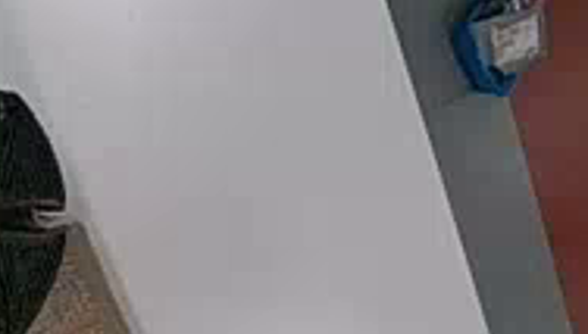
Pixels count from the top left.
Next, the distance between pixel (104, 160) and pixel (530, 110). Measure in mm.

~2046 millimetres

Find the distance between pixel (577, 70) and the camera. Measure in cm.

237.2 centimetres.

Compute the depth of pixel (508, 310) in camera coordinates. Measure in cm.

191.2 centimetres or so.

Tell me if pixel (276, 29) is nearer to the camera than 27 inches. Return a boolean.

true

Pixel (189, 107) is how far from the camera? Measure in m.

0.263 metres from the camera.

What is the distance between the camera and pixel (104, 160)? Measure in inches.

About 9.3 inches.

